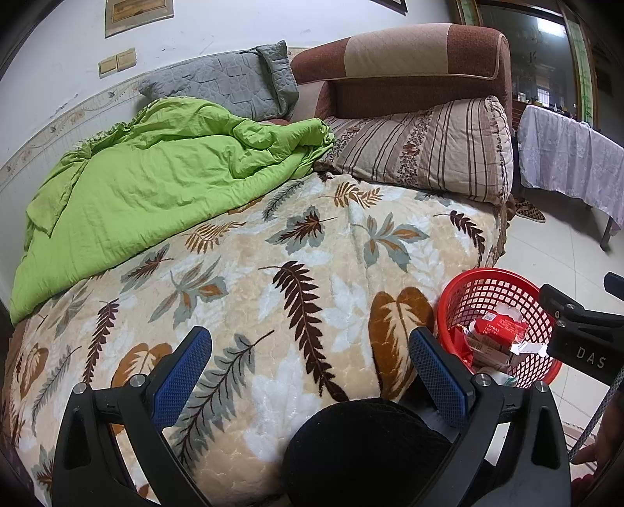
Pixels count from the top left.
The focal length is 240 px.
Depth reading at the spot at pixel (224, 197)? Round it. 62 centimeters
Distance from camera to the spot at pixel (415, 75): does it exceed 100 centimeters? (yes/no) No
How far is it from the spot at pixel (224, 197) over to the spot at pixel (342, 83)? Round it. 69 centimeters
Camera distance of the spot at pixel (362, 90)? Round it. 76 centimeters
